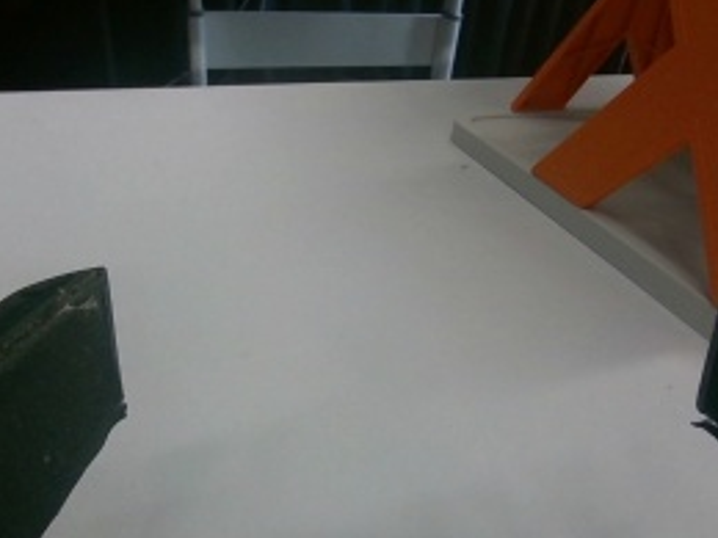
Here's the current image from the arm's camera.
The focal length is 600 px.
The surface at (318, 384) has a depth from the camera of 18.0 cm.
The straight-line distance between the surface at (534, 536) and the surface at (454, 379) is 5.4 cm.
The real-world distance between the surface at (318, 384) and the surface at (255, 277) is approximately 5.9 cm.
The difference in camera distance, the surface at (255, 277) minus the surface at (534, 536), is 7.7 cm.
